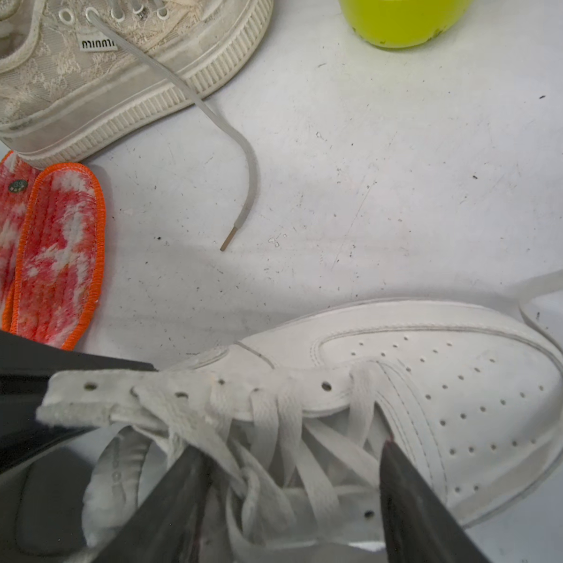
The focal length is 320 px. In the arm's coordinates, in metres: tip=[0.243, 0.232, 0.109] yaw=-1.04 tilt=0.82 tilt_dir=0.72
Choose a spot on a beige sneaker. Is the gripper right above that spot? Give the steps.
Beige sneaker: pixel (96, 72)
Going straight down, the gripper lands at: (323, 433)
Offset right in the picture ≈ -0.156 m
Offset up in the picture ≈ 0.227 m
Picture right, in the arm's axes = (cos(yaw), sin(yaw)) = (cos(-1.04), sin(-1.04)) = (0.506, -0.862)
Picture up, in the arm's axes = (-sin(yaw), cos(yaw)) = (0.862, 0.506)
Move = offset right × picture right + offset up × picture up = -0.156 × (0.506, -0.862) + 0.227 × (0.862, 0.506) = (0.117, 0.249) m
New position = tip + move = (0.243, 0.232) + (0.117, 0.249) = (0.360, 0.481) m
Length of the move = √(0.117² + 0.249²) = 0.275 m
Lined up (within 0.02 m)? 0.275 ≥ 0.02, so no
